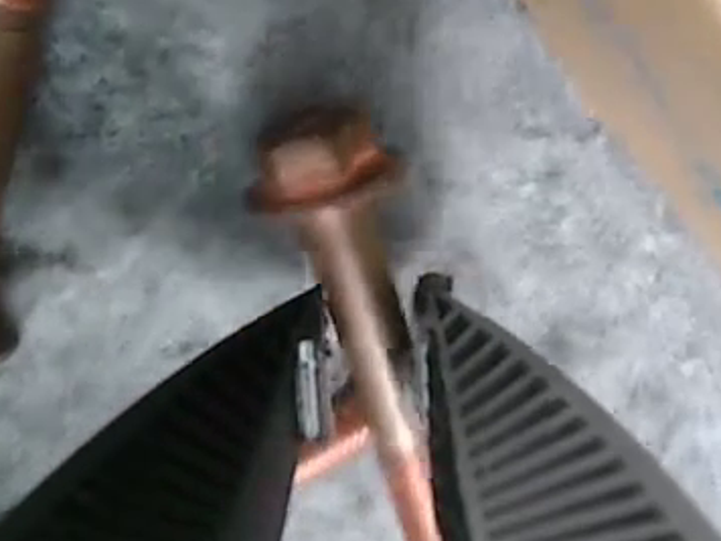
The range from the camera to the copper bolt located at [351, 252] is 0.12 meters.
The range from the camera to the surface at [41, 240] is 0.12 meters.
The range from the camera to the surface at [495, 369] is 0.11 meters.
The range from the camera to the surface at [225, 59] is 0.12 meters.
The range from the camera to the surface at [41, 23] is 0.11 meters.
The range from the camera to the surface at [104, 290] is 0.13 meters.
